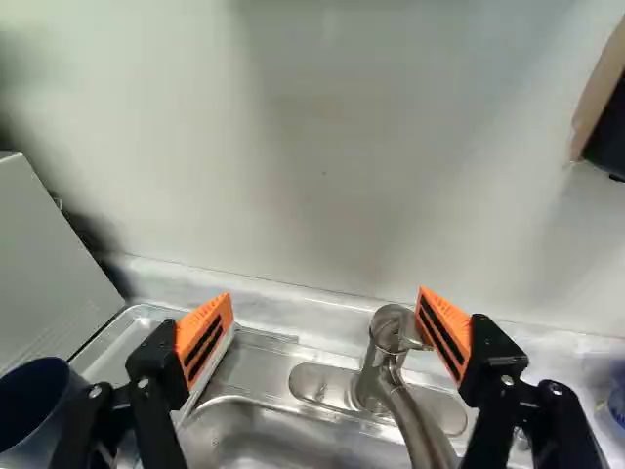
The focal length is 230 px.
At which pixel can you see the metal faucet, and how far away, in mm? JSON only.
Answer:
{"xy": [391, 326], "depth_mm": 237}

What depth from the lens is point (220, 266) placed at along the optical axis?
0.426 m

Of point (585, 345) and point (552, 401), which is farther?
point (585, 345)

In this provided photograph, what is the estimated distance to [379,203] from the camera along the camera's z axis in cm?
28.7

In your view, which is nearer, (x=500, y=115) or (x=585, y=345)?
(x=500, y=115)

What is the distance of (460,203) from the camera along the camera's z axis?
266mm

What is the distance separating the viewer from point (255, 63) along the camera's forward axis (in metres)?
0.229

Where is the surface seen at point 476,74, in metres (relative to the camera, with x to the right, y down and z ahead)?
(0.134, -0.146, 0.198)

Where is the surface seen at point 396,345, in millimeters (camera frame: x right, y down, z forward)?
(78, 106, 241)

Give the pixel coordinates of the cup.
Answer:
(34, 405)

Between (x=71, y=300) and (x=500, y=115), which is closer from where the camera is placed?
(x=500, y=115)

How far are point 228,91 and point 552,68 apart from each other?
11.81 inches

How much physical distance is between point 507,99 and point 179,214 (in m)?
0.435

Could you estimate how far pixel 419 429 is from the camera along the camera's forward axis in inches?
7.03

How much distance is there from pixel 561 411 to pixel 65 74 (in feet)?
1.758

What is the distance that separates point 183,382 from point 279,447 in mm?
289

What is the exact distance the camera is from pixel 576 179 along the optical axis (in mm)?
225

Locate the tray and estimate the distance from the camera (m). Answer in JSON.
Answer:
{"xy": [145, 319], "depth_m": 0.463}

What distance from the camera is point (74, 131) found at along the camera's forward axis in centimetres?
32.4

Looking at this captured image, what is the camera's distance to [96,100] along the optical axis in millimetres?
289
